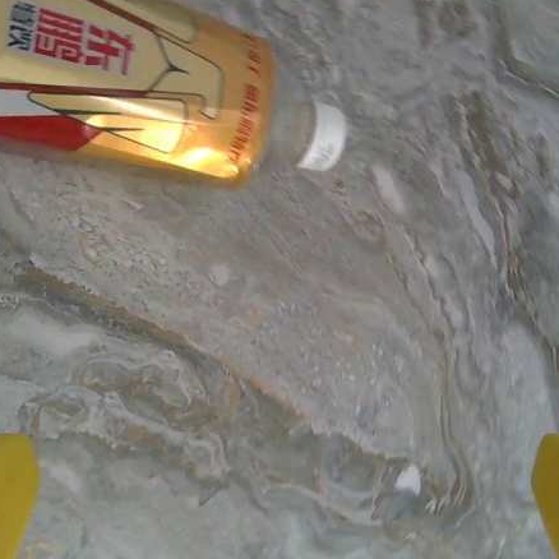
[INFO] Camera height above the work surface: 23.7 cm.
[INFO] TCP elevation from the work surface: 15.6 cm.
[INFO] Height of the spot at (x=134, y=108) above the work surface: 6.2 cm.
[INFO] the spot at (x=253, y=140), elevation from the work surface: 5.9 cm.
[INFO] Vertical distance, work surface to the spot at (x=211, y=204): 0.0 cm.
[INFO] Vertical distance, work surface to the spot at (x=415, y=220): 0.0 cm.
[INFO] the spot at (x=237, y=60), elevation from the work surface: 6.3 cm.
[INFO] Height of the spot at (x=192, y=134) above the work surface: 5.9 cm.
